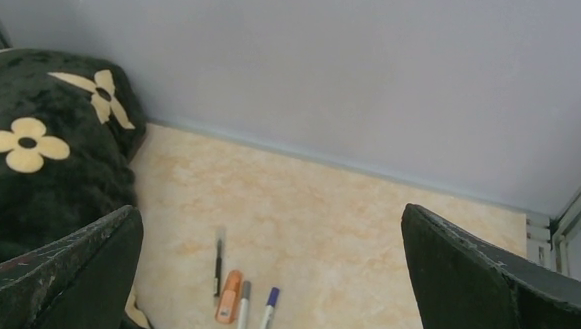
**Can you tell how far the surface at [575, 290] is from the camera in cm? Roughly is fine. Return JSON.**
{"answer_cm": 8}

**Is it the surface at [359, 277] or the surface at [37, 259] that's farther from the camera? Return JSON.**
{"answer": "surface at [359, 277]"}

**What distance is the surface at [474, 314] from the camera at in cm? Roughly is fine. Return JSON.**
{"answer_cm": 10}

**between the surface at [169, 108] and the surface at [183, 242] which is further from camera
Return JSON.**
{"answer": "surface at [169, 108]"}

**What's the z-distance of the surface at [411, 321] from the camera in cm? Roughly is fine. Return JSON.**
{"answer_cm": 65}

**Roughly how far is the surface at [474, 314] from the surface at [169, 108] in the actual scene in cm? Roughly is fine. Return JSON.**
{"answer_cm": 90}

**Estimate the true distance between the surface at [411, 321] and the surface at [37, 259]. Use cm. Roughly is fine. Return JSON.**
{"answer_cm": 64}

